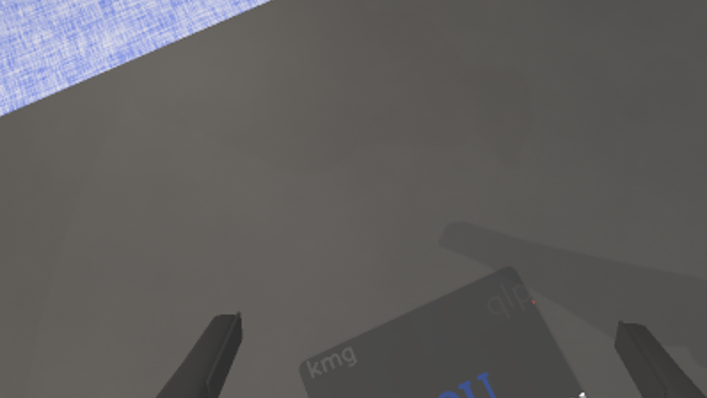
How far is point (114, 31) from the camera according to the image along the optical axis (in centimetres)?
123.7

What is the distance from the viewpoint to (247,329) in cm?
21.4

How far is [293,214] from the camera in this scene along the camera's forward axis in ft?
0.751

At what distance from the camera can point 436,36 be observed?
254mm

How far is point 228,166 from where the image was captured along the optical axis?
239 mm

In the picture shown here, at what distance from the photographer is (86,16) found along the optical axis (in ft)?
4.127

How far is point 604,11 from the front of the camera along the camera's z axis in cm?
25.1

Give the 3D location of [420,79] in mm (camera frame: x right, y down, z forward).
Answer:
(29, -52, 246)

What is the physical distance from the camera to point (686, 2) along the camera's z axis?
0.249 meters

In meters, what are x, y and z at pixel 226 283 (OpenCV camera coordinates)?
(-0.047, 0.031, 0.221)
